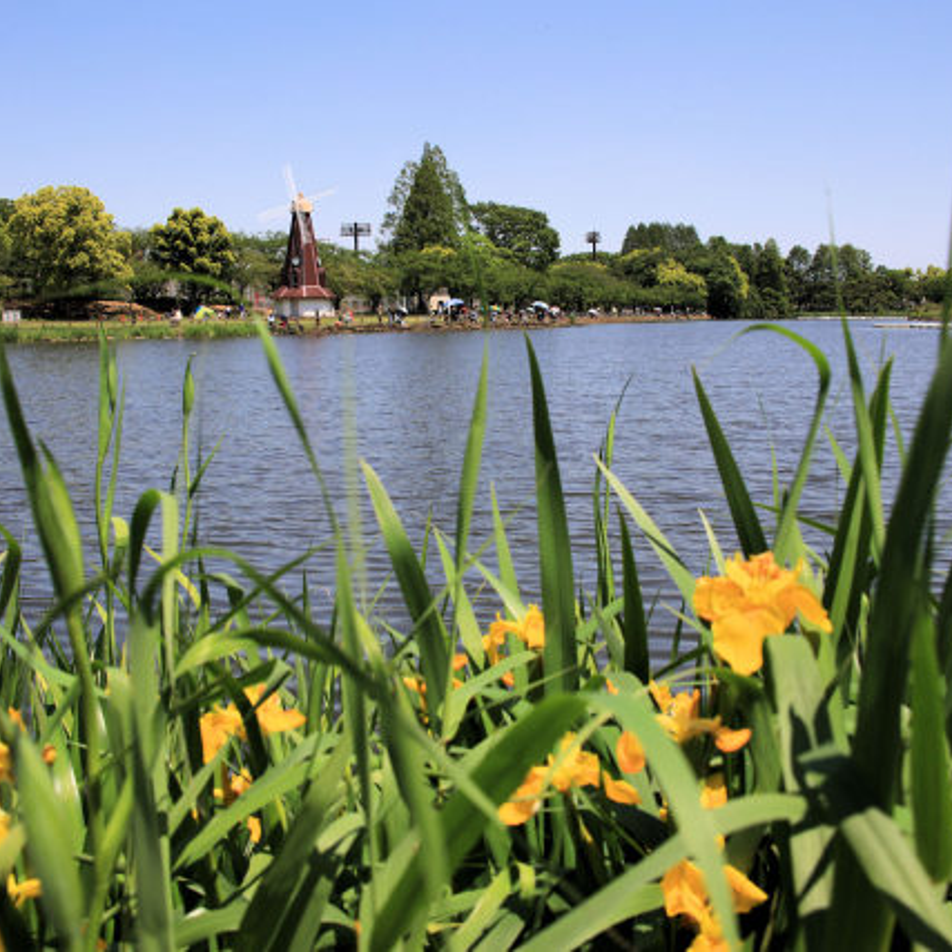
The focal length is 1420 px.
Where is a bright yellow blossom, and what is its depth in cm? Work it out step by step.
Pixel: (752, 607)
Endpoints: (705, 620), (808, 589)
Size in pixels = √((808 − 705)² + (620 − 589)²) = 108 px
Actual size ≈ 8.6 cm
Distance from the camera = focal length × actual size ÷ size in pixels = 1420 × 8.6 ÷ 108 = 113.1 cm
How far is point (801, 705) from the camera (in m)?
1.134
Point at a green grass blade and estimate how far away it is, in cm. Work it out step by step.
Pixel: (551, 542)
Endpoints: (529, 342), (565, 690)
Size in pixels = √((565 − 529)² + (690 − 342)²) = 350 px
Actual size ≈ 28.6 cm
Distance from the camera = focal length × actual size ÷ size in pixels = 1420 × 28.6 ÷ 350 = 116.0 cm
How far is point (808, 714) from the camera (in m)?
1.133
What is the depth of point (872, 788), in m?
1.125
